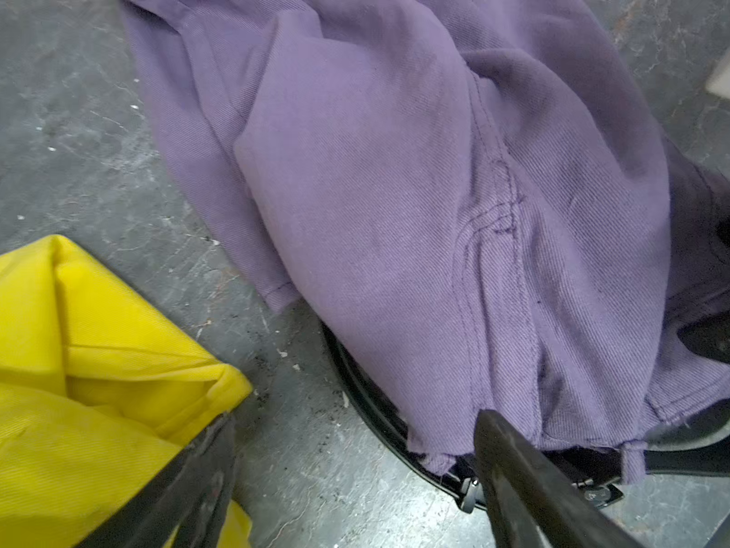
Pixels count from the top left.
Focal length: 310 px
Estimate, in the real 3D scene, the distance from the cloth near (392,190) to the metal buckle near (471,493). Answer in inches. Approximately 6.2 in.
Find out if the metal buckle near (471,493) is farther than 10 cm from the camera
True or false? True.
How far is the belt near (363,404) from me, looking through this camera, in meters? Approximately 0.190 m.
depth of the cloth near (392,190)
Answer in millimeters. Approximately 159 mm.
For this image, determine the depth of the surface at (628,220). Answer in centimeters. Approximately 15.4 cm.
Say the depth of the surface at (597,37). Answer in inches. Approximately 7.7 in.
